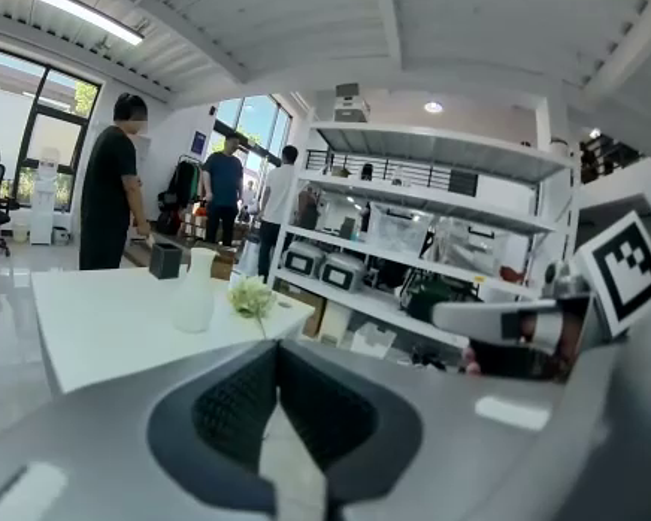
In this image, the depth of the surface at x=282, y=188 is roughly 2.18 metres.
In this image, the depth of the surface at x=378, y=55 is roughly 1.72 metres.
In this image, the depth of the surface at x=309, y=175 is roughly 1.57 metres.
